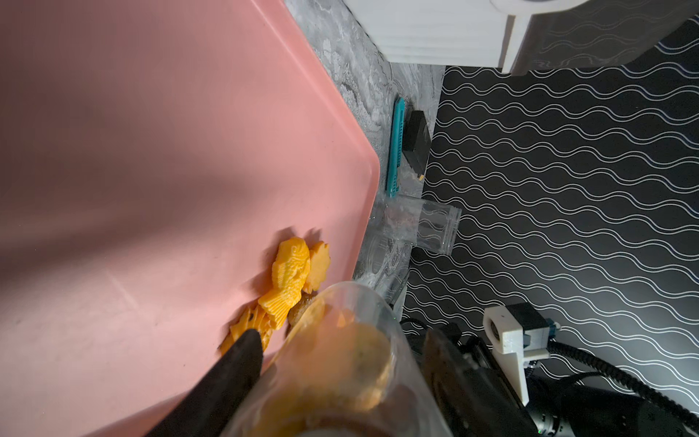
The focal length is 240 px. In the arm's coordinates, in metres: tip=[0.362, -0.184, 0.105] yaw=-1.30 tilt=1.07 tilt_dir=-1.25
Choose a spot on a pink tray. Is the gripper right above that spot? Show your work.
Pink tray: at (185, 148)
Going straight down, the gripper lands at: (204, 273)
Gap right in the image ≈ 0.006 m (measured parallel to the ground, though from here the point appears left of the landing spot)
Gap up in the image ≈ 0.063 m
Image right, in the arm's axes = (cos(yaw), sin(yaw)) = (cos(-1.30), sin(-1.30)) = (0.267, -0.964)
Image up, in the arm's axes = (-sin(yaw), cos(yaw)) = (0.964, 0.267)
Move = gap right * image right + gap up * image up = 0.006 * (0.267, -0.964) + 0.063 * (0.964, 0.267) = (0.062, 0.011) m
Target = tip + move = (0.362, -0.184) + (0.062, 0.011) = (0.424, -0.173) m
Distance to move = sqrt(0.062^2 + 0.011^2) = 0.063 m
Lined up (within 0.02 m)? 0.063 >= 0.02, so no
